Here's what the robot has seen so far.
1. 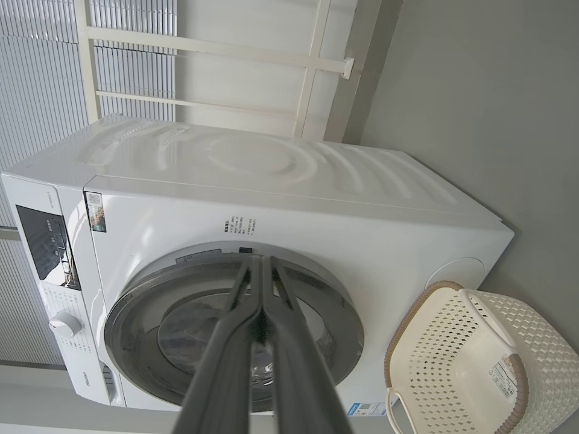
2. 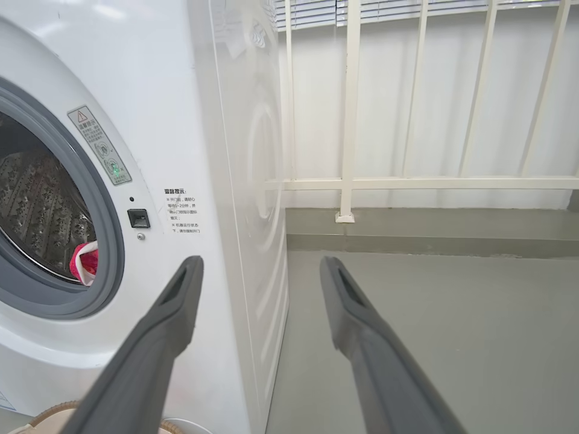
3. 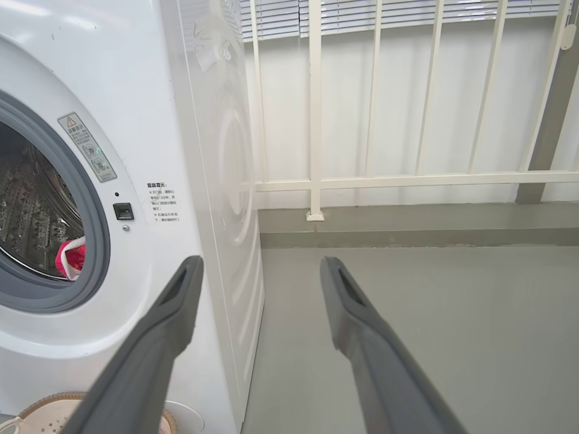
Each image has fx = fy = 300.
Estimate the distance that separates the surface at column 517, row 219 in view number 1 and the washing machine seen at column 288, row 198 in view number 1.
The distance separating the surface at column 517, row 219 in view number 1 and the washing machine seen at column 288, row 198 in view number 1 is roughly 41.6 cm.

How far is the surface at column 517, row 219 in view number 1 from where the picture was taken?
The estimated depth of the surface at column 517, row 219 in view number 1 from the camera is 57.0 cm.

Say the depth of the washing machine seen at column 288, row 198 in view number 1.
Relative to the camera, the washing machine seen at column 288, row 198 in view number 1 sits at a depth of 49.8 cm.

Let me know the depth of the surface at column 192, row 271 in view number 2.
The estimated depth of the surface at column 192, row 271 in view number 2 from the camera is 9.2 cm.

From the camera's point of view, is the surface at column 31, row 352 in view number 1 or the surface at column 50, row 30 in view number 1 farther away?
Of the surface at column 50, row 30 in view number 1 and the surface at column 31, row 352 in view number 1, the more distant from the viewpoint is the surface at column 31, row 352 in view number 1.

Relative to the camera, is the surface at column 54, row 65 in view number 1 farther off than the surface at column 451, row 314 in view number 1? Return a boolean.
true

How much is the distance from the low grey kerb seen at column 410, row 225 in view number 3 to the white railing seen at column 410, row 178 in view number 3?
The white railing seen at column 410, row 178 in view number 3 lies at a distance from the low grey kerb seen at column 410, row 225 in view number 3 of about 19.7 cm.

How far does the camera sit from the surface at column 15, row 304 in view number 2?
Seen from the camera, the surface at column 15, row 304 in view number 2 lies at a depth of 39.8 cm.

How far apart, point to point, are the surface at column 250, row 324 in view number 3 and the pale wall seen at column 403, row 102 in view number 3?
distance from the surface at column 250, row 324 in view number 3 to the pale wall seen at column 403, row 102 in view number 3 is roughly 107.4 cm

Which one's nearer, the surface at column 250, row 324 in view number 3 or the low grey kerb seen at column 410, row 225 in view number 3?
Comparing the surface at column 250, row 324 in view number 3 and the low grey kerb seen at column 410, row 225 in view number 3, the smaller distance from the camera belongs to the surface at column 250, row 324 in view number 3.

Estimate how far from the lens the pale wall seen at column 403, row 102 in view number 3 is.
The distance from the camera to the pale wall seen at column 403, row 102 in view number 3 is 126.7 cm.

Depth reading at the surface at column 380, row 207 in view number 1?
Seen from the camera, the surface at column 380, row 207 in view number 1 lies at a depth of 53.3 cm.

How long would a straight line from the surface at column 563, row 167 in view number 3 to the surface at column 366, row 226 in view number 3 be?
Measured in 3D, the distance from the surface at column 563, row 167 in view number 3 to the surface at column 366, row 226 in view number 3 is 88.6 cm.

